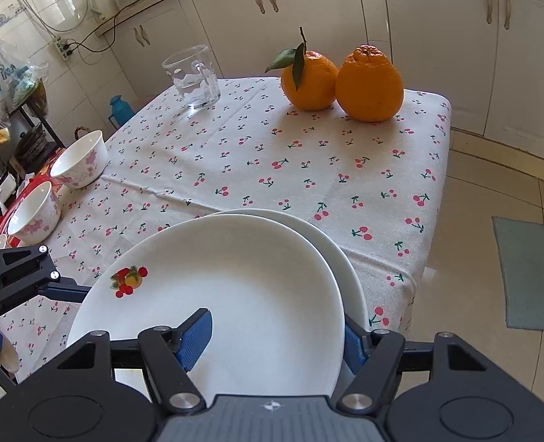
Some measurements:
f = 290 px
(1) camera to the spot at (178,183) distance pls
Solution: 33.6 centimetres
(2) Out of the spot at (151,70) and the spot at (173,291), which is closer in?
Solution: The spot at (173,291)
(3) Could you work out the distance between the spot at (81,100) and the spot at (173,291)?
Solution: 191.5 centimetres
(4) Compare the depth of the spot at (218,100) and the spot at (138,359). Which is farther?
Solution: The spot at (218,100)
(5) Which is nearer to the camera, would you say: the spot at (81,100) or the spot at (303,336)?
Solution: The spot at (303,336)
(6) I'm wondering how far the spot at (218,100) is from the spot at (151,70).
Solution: 146.7 centimetres
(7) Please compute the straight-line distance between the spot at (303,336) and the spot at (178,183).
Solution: 26.1 centimetres
